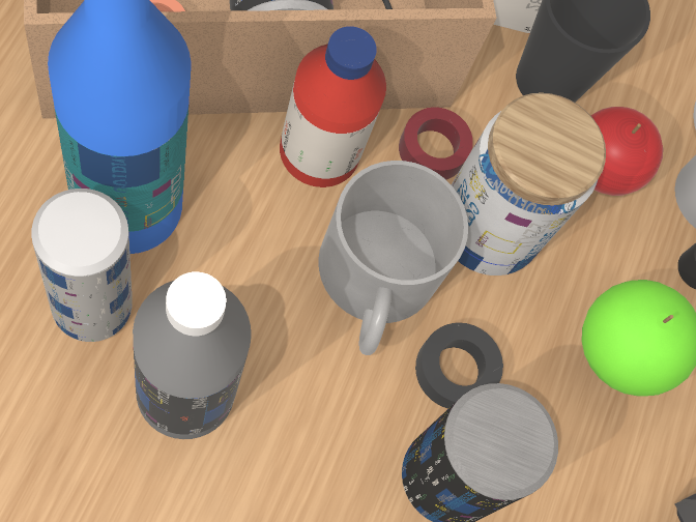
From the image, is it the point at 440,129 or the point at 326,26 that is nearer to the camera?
the point at 326,26

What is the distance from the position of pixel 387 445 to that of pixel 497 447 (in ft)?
0.426

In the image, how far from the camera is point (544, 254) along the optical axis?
0.795 metres

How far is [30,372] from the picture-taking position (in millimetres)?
703

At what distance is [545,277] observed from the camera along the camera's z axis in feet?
2.588

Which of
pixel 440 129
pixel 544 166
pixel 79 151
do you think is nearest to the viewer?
pixel 79 151

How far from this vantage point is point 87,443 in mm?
693

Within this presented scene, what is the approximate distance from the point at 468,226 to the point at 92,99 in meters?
0.279

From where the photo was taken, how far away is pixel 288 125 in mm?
743

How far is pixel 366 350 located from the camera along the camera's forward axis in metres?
0.697

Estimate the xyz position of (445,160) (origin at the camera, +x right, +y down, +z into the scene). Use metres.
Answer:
(0.070, -0.073, 0.788)

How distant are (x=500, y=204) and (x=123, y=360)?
0.265m

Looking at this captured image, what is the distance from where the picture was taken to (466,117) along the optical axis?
82.6 centimetres

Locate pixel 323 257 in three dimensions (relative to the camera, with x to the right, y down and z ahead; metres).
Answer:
(-0.017, -0.002, 0.740)

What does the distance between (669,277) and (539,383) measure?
0.443 feet

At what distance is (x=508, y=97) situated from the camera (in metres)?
0.838

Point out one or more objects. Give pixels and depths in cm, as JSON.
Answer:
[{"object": "mug", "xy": [392, 240], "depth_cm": 77.5}, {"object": "bottle", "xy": [189, 355], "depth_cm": 56.8}, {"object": "cup", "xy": [572, 59], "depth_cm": 76.0}]

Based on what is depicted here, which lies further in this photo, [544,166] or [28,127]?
[28,127]
